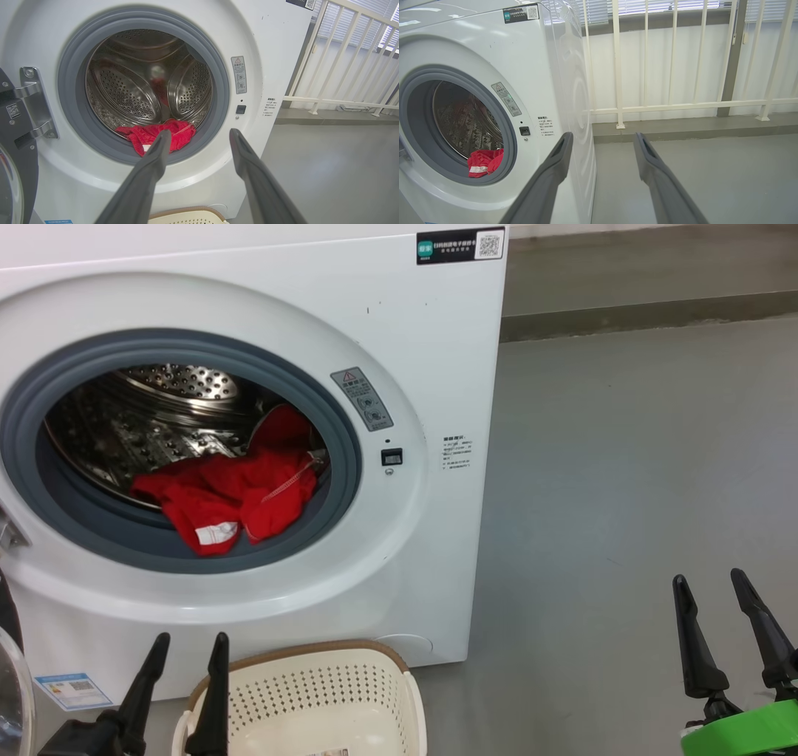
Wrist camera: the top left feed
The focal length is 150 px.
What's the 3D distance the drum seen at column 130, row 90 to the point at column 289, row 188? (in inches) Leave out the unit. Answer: 36.0
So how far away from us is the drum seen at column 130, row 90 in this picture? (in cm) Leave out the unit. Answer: 65.2
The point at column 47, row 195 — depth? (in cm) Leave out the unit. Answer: 34.1
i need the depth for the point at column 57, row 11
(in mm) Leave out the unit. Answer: 214
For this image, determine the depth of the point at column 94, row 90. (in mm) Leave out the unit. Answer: 585
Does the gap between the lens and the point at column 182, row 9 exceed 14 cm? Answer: yes
